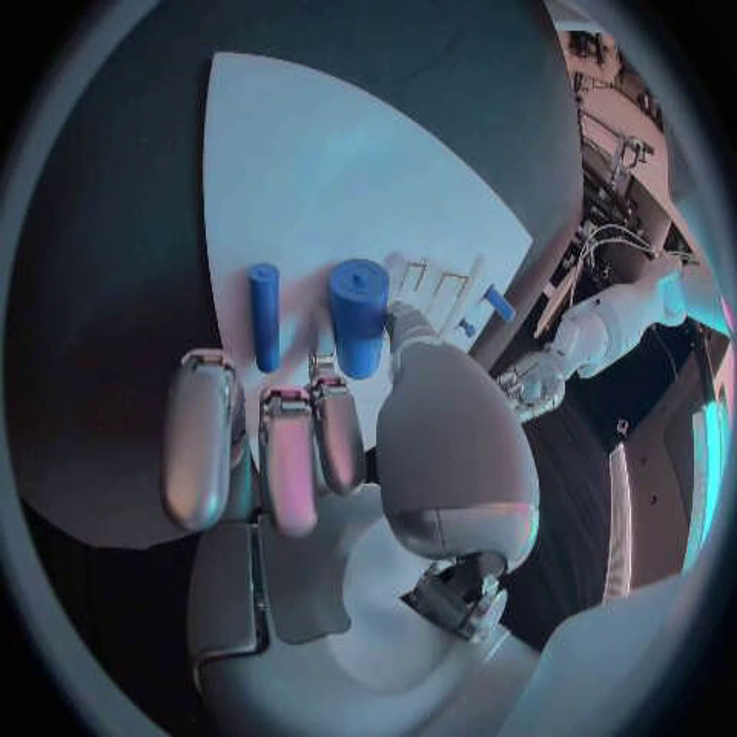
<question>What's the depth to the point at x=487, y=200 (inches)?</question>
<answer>5.6 in</answer>
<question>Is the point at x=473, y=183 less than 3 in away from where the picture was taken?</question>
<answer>no</answer>
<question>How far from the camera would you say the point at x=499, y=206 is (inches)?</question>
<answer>6.1 in</answer>
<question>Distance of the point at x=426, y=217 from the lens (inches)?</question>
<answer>4.9 in</answer>
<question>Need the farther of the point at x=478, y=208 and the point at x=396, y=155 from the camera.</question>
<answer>the point at x=478, y=208</answer>
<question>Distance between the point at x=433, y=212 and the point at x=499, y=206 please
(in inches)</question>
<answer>3.9 in</answer>
